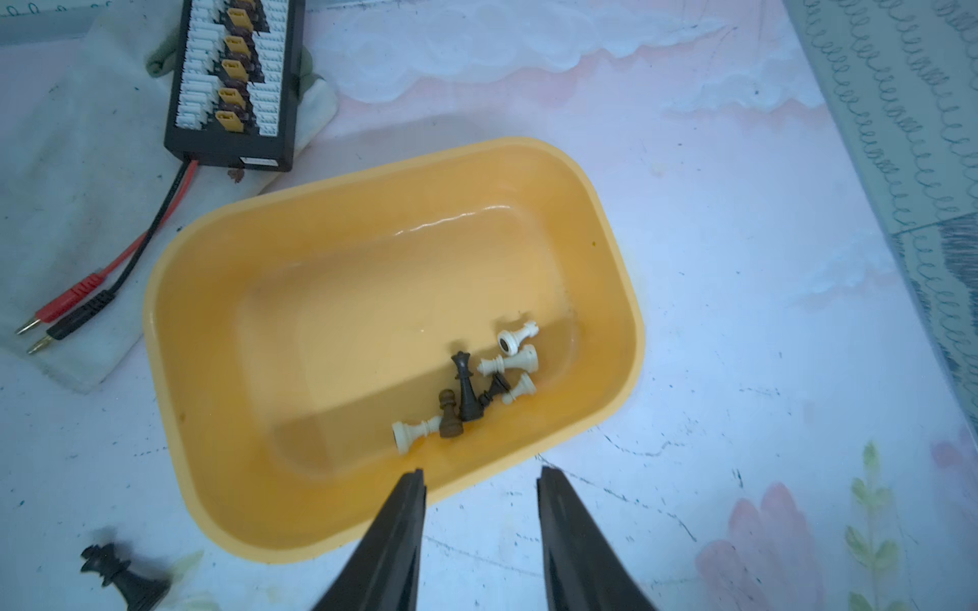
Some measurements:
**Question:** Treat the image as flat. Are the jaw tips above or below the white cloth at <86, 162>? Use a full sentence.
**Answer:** In the image, the jaw tips are below the white cloth at <86, 162>.

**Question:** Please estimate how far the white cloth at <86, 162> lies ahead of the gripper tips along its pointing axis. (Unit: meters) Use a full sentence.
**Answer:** The remaining forward travel before the fingers are even with the white cloth at <86, 162> is 0.157 m.

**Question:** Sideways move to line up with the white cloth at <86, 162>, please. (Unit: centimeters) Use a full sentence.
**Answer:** Lining my fingers up with the white cloth at <86, 162> takes a sideways move of 23.9 cm left.

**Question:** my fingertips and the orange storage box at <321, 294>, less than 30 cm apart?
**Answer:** yes

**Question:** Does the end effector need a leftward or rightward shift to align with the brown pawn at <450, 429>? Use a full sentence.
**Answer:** To reach the brown pawn at <450, 429>, the hand has to go left.

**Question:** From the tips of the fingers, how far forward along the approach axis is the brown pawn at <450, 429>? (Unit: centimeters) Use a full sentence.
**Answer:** The remaining forward travel before the fingers are even with the brown pawn at <450, 429> is 9.7 cm.

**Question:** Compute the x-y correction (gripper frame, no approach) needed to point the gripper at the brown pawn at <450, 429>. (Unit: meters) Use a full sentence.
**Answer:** The alignment correction needed for the brown pawn at <450, 429> in gripper coordinates is 0.021 m left and 0.081 m down.

